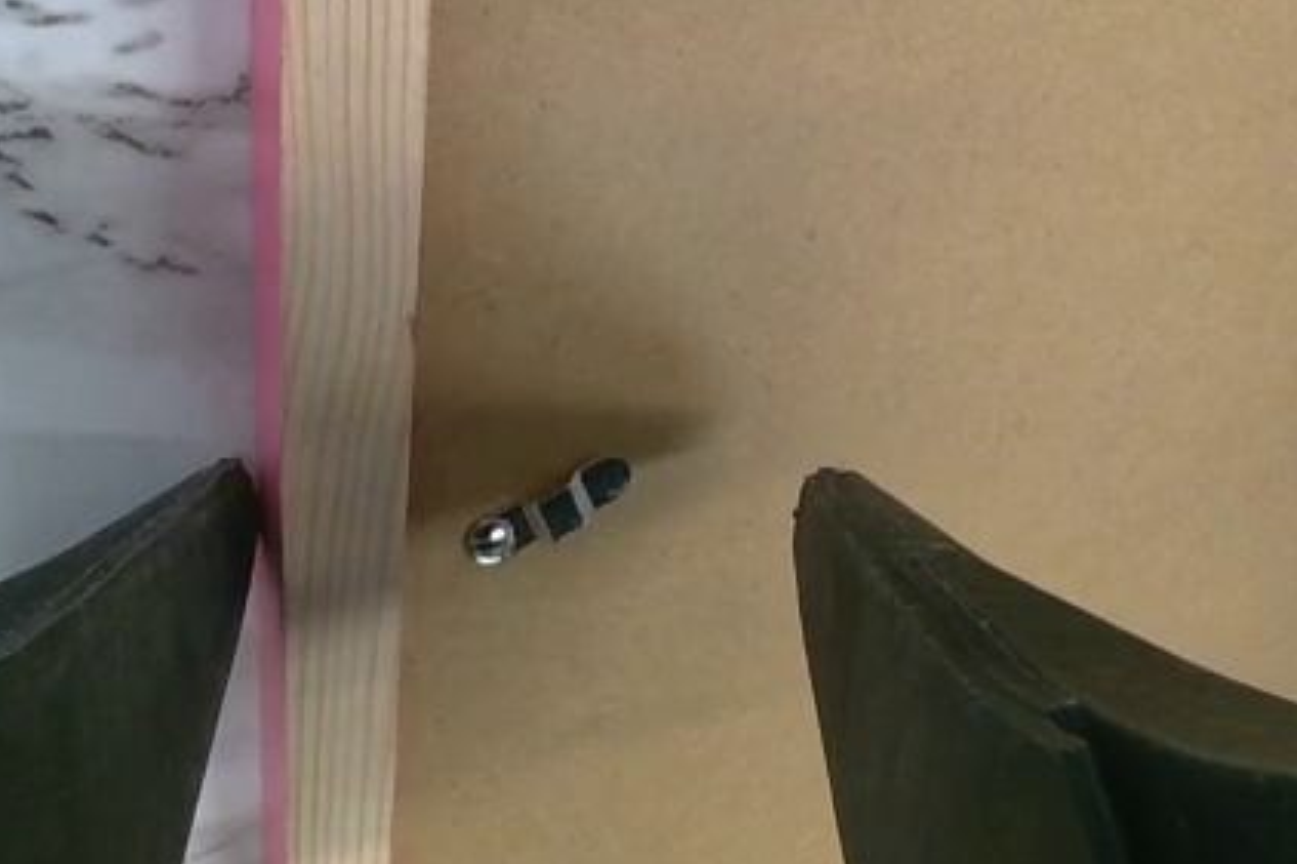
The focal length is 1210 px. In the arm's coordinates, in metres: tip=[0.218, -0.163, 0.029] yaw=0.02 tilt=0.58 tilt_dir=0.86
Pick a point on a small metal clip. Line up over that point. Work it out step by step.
Small metal clip: at (563, 511)
Spot straight below the gripper: (491, 447)
Error right in the image ≈ 0.010 m
Error up in the image ≈ -0.011 m
Image right, in the arm's axes = (cos(yaw), sin(yaw)) = (cos(0.02), sin(0.02)) = (1.000, 0.020)
Image up, in the arm's axes = (-sin(yaw), cos(yaw)) = (-0.020, 1.000)
Move = error right × image right + error up × image up = 0.010 × (1.000, 0.020) + (-0.011) × (-0.020, 1.000) = (0.010, -0.011) m
Goal = tip + move = (0.218, -0.163) + (0.010, -0.011) = (0.228, -0.174) m
Distance to move = √(0.010² + (-0.011)²) = 0.015 m
Already lined up (within 0.02 m)? 0.015 < 0.02, so yes
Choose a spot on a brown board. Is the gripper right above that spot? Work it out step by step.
Brown board: at (994, 29)
Spot straight below the gripper: (491, 447)
Error right in the image ≈ 0.073 m
Error up in the image ≈ 0.051 m
Image right, in the arm's axes = (cos(yaw), sin(yaw)) = (cos(0.02), sin(0.02)) = (1.000, 0.020)
Image up, in the arm's axes = (-sin(yaw), cos(yaw)) = (-0.020, 1.000)
Move = error right × image right + error up × image up = 0.073 × (1.000, 0.020) + 0.051 × (-0.020, 1.000) = (0.072, 0.052) m
Goal = tip + move = (0.218, -0.163) + (0.072, 0.052) = (0.290, -0.111) m
Distance to move = √(0.072² + 0.052²) = 0.089 m
Lined up (within 0.02 m)? 0.089 ≥ 0.02, so no
